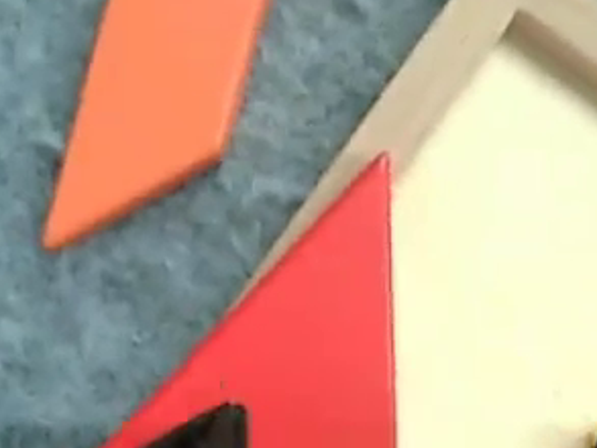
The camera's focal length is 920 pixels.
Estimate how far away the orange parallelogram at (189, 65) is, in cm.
15.2
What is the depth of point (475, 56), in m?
0.156
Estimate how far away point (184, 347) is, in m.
0.161
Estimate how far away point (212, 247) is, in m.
0.161
